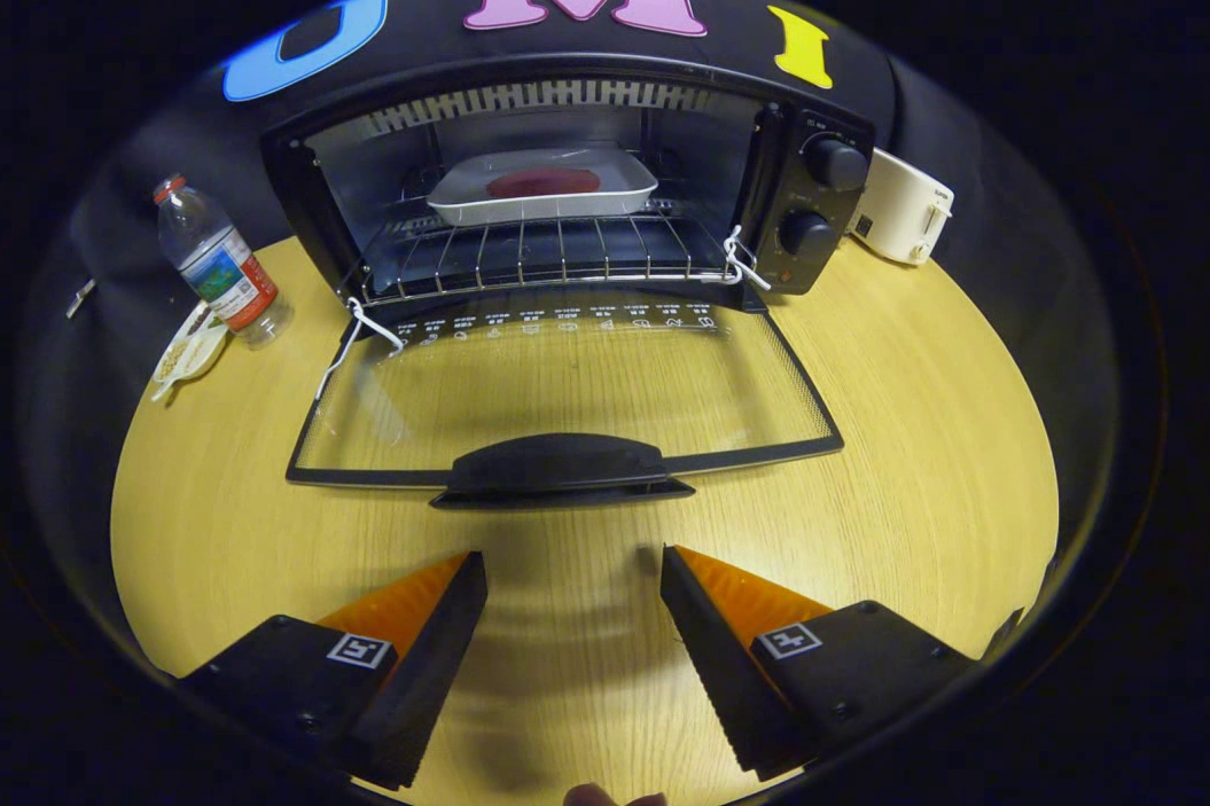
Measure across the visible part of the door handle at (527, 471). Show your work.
Physical size ≈ 8.9 cm
Edges: (446, 475), (667, 466)
Apparent size = sqrt((667 - 446)^2 + (475 - 466)^2) = 221 px
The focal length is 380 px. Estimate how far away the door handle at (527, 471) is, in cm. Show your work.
Depth = focal length * physical size / apparent size = 380 * 8.9 / 221 = 15.3 cm
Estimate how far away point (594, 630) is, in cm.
14.1
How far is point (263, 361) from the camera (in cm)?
24.5
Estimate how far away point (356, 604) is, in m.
0.092
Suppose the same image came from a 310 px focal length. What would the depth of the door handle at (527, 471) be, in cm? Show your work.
Depth = focal length * physical size / apparent size = 310 * 8.9 / 221 = 12.5 cm
